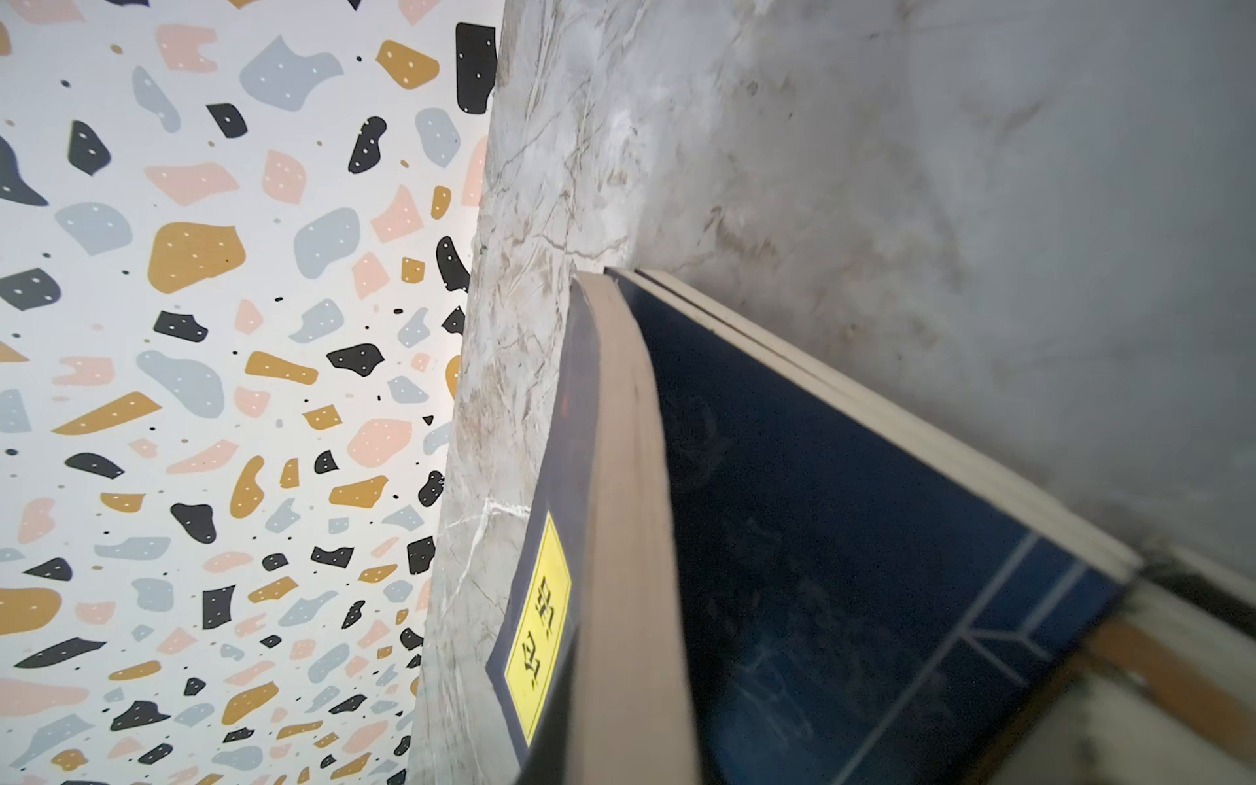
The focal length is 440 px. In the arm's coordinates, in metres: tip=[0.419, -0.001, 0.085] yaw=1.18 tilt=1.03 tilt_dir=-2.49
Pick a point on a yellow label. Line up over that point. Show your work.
Yellow label: at (538, 636)
Where the gripper would land: (713, 605)
Offset right in the picture ≈ -0.076 m
Offset up in the picture ≈ -0.037 m
Picture right, in the arm's axes = (cos(yaw), sin(yaw)) = (cos(1.18), sin(1.18)) = (0.381, 0.925)
Picture up, in the arm's axes = (-sin(yaw), cos(yaw)) = (-0.925, 0.381)
Move = offset right * picture right + offset up * picture up = -0.076 * (0.381, 0.925) + (-0.037) * (-0.925, 0.381) = (0.005, -0.084) m
Goal = tip + move = (0.419, -0.001) + (0.005, -0.084) = (0.424, -0.085) m
Distance to move = sqrt(0.005^2 + (-0.084)^2) = 0.084 m
Lined up before moving (within 0.02 m)? 0.084 >= 0.02, so no
